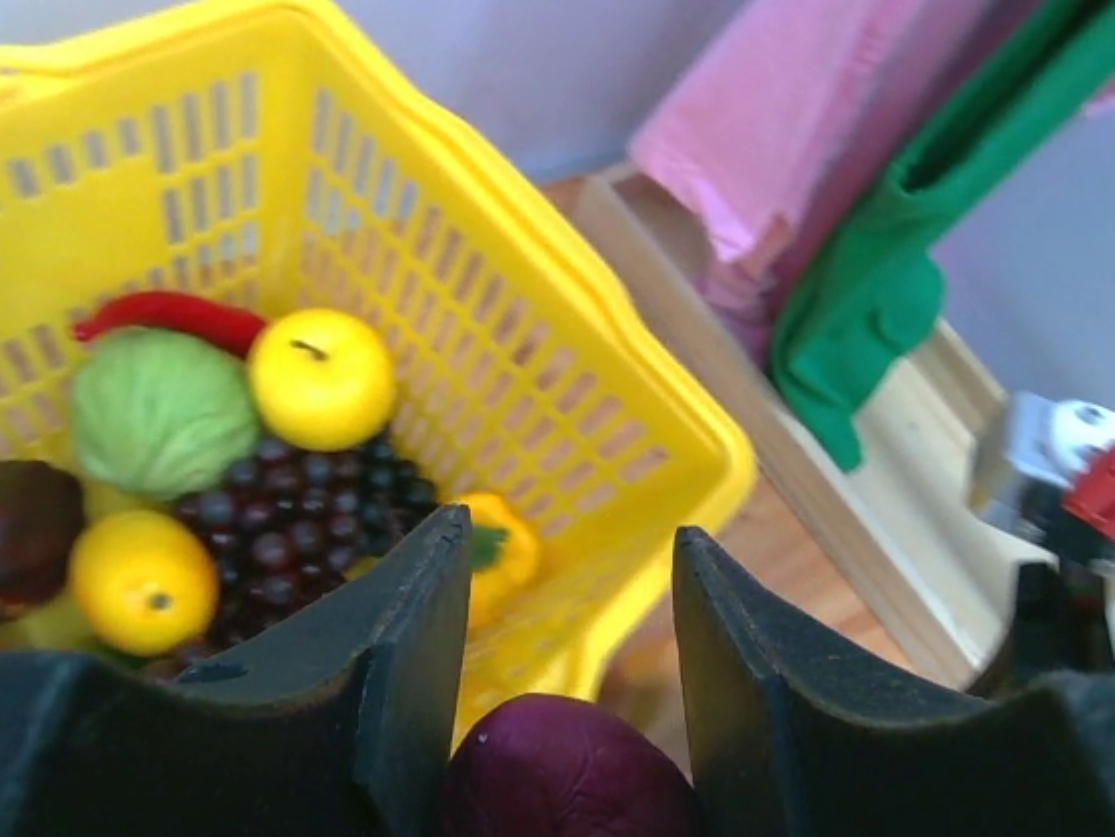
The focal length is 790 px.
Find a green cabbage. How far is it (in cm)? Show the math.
Position in the image: (161, 403)
Edge pixels: (167, 331), (167, 499)
Apparent size = 499 - 331 = 168 px
True size ≈ 9.1 cm
Distance from the camera = focal length · true size / apparent size = 790 · 9.1 / 168 = 42.8 cm
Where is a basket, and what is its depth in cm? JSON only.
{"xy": [225, 147], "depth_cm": 39.1}
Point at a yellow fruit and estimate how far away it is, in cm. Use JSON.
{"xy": [145, 577], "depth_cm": 35.6}
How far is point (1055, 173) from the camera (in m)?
0.635
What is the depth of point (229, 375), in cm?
42.7
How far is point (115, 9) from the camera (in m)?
0.379
